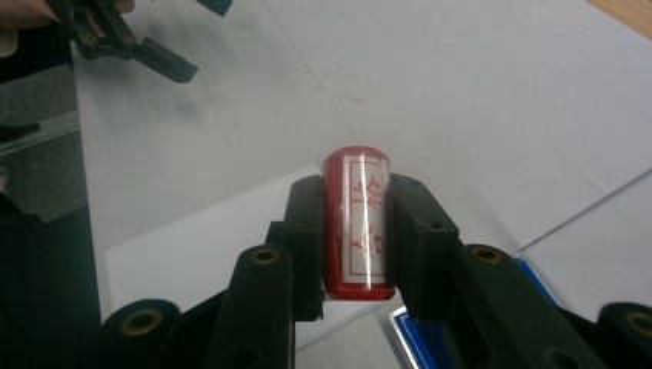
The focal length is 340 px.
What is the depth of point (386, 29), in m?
0.33
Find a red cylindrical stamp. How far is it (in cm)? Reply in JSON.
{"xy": [359, 265], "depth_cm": 8.7}
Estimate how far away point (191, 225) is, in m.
0.22
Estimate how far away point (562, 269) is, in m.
0.20
